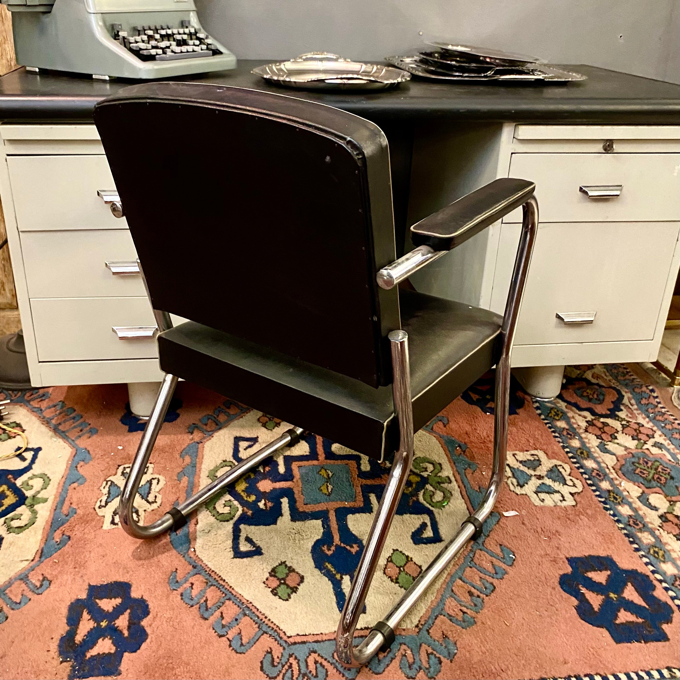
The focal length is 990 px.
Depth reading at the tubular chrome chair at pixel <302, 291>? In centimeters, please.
Around 142 centimetres
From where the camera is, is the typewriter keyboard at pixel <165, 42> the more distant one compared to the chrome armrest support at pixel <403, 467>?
Yes
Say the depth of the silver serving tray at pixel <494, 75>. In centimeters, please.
Around 208 centimetres
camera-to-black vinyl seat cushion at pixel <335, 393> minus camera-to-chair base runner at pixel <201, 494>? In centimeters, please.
Around -42 centimetres
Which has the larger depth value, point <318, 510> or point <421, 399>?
Point <318, 510>
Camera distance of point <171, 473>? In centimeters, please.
Around 204 centimetres
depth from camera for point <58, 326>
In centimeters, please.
Around 202 centimetres
